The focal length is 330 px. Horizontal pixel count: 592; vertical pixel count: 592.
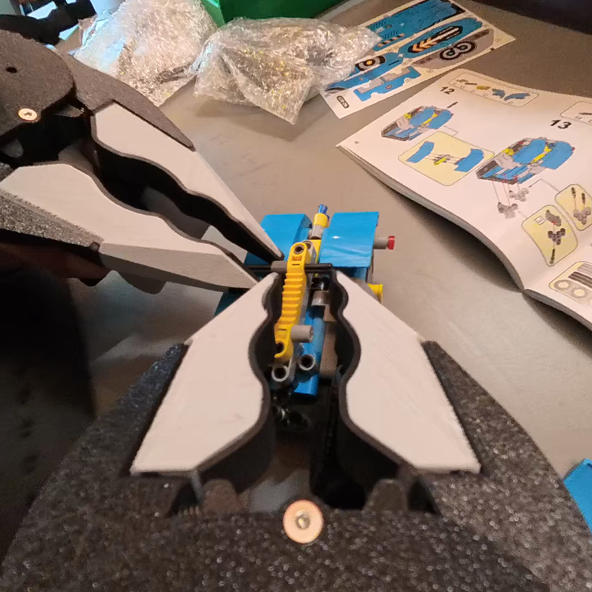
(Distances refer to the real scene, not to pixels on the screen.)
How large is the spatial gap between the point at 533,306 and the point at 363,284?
0.10 meters

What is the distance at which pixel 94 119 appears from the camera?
0.495 feet

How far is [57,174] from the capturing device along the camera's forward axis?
13.4cm

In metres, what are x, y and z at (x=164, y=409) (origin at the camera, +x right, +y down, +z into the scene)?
(-0.029, 0.026, 0.075)

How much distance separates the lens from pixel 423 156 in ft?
0.79

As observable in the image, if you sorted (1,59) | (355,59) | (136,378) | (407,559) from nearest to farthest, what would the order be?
(407,559) < (1,59) < (136,378) < (355,59)

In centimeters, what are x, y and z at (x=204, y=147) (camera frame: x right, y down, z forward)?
(-8.5, -13.9, 32.4)

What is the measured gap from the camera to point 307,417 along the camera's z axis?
0.439ft

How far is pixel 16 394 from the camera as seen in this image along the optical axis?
206 mm

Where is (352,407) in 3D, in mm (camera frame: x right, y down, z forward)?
(13, 26, 74)

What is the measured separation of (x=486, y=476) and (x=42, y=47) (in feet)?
0.73

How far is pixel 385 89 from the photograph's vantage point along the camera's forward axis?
302 millimetres

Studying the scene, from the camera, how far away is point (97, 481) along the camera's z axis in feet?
0.20

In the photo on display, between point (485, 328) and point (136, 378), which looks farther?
point (136, 378)

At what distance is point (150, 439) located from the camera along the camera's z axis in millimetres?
68

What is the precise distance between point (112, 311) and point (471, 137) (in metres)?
0.29

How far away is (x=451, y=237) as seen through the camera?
0.21 metres

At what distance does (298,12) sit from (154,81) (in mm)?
177

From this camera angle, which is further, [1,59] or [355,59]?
[355,59]

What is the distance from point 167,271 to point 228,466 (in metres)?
0.09

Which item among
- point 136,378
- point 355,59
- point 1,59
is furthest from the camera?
point 355,59

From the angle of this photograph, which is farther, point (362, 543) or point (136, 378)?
point (136, 378)

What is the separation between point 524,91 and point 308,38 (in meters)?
0.18
